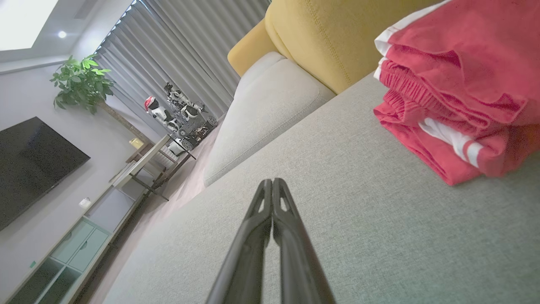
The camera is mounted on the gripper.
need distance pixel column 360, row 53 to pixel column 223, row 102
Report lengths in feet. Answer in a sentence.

That's roughly 11.8 ft.

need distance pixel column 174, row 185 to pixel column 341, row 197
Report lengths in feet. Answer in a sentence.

That's roughly 8.5 ft.

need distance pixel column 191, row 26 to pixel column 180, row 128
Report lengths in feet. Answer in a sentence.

That's roughly 5.2 ft.

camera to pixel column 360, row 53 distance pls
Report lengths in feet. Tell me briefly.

Maybe 1.6 ft.

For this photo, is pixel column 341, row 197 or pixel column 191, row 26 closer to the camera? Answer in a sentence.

I'd say pixel column 341, row 197.

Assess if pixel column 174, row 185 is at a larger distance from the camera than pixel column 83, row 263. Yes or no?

Yes.

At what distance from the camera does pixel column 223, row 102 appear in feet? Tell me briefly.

About 12.5 ft.

